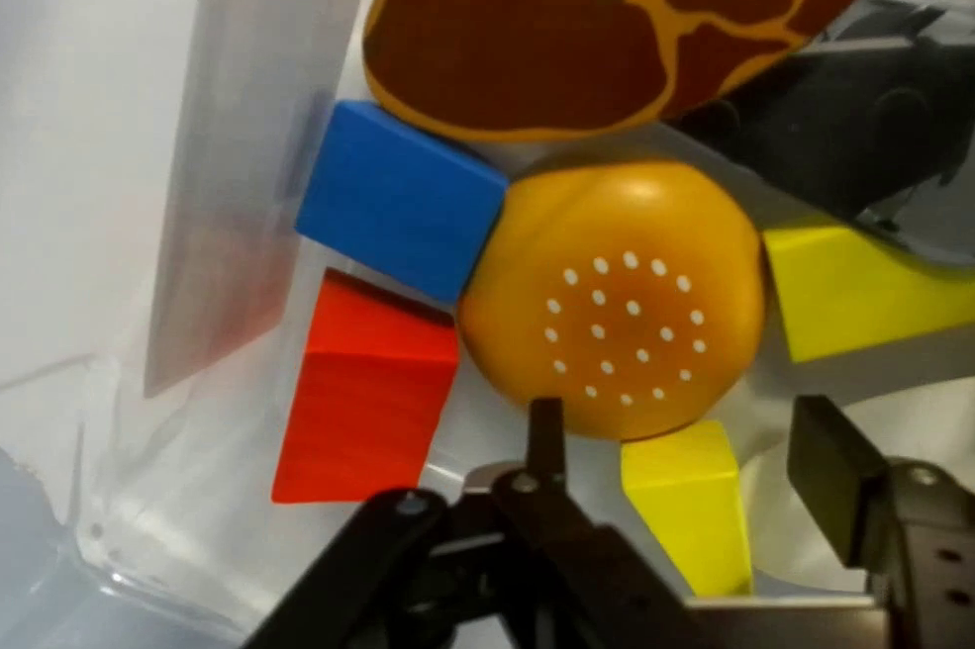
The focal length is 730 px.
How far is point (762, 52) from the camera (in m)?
0.132
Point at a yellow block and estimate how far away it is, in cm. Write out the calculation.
Location: (695, 513)
Endpoints: (650, 529), (743, 502)
Apparent size = √((743 - 650)² + (529 - 502)²) = 97 px
Real size ≈ 2.2 cm
Distance from the camera = focal length × real size / apparent size = 730 × 2.2 / 97 = 16.6 cm
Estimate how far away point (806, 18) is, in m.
0.129
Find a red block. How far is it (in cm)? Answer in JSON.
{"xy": [362, 406], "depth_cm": 16.5}
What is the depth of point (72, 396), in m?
0.237
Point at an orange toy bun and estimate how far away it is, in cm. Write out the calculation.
Location: (620, 287)
Endpoints: (491, 237), (755, 354)
Apparent size = √((755 - 491)² + (354 - 237)²) = 289 px
Real size ≈ 6.3 cm
Distance from the camera = focal length × real size / apparent size = 730 × 6.3 / 289 = 15.9 cm
